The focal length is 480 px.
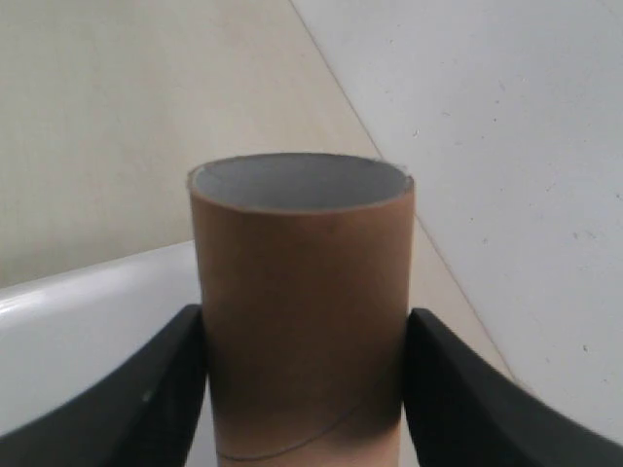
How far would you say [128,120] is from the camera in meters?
0.379

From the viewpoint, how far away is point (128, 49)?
1.384 feet

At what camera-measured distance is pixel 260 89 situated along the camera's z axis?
18.14 inches

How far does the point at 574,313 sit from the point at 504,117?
15.1cm

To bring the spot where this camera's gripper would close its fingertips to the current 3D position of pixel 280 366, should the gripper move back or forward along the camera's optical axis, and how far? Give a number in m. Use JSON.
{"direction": "back", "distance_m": 0.025}

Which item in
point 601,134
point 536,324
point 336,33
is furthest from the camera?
point 336,33

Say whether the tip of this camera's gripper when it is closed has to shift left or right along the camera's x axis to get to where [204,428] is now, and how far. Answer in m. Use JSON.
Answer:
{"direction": "left", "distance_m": 0.059}

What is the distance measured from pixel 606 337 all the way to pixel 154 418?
34.7 cm

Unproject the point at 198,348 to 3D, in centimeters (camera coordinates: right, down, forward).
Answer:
(-2.4, 2.9, 10.3)

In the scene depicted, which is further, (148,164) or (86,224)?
(148,164)

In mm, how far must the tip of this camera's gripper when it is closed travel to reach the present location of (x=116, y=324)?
203

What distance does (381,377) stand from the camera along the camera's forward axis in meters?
0.104

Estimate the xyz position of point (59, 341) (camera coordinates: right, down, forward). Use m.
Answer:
(-0.138, 0.070, 0.268)

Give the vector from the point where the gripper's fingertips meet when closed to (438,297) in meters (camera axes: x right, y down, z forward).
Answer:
(0.111, 0.040, 0.294)

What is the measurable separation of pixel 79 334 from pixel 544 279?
1.052 feet

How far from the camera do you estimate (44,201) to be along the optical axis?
31.4 cm

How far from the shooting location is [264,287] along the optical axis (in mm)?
90

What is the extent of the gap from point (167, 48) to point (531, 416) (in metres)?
0.443

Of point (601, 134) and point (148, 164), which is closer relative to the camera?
point (601, 134)

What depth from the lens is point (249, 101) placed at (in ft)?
1.460

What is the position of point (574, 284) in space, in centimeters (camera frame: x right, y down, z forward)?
(18.9, 5.1, 34.5)

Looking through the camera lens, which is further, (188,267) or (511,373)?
(511,373)

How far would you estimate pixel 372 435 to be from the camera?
10.6 centimetres

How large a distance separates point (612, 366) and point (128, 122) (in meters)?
0.395

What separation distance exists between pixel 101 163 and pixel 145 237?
6.7 cm

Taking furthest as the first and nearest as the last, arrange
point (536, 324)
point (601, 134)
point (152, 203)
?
1. point (536, 324)
2. point (152, 203)
3. point (601, 134)

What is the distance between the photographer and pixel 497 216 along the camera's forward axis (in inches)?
15.21
